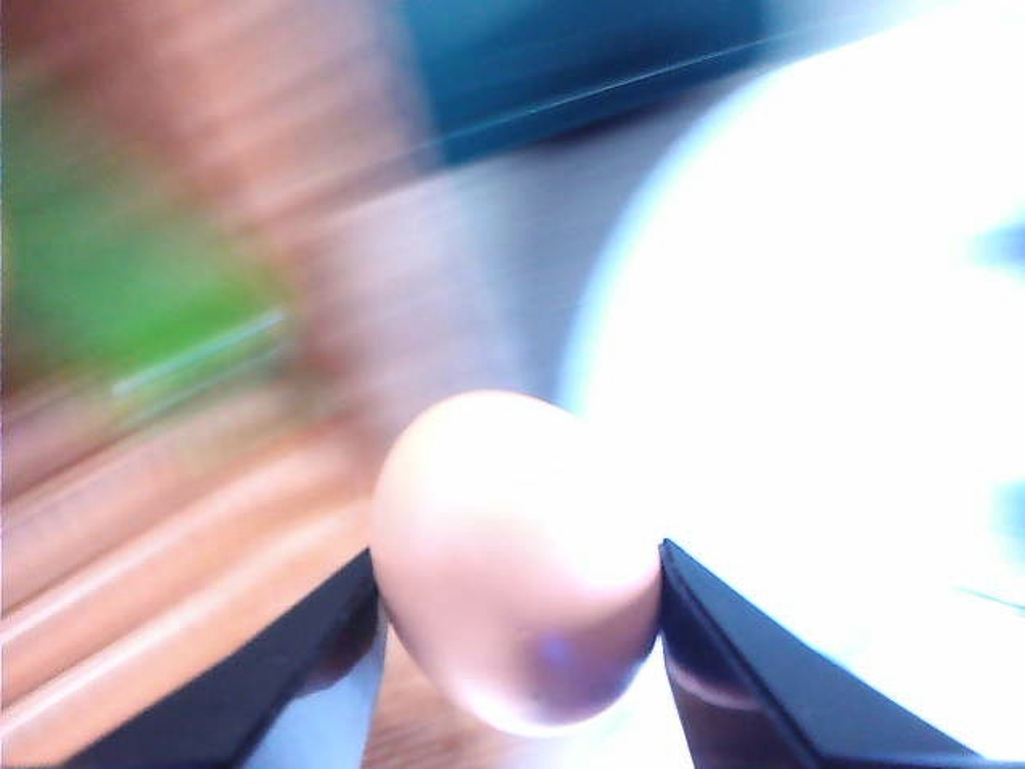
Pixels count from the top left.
In this image, the depth of the egg at (514, 548) is roughly 9.5 cm.
The egg at (514, 548) is approximately 3.9 cm in width.
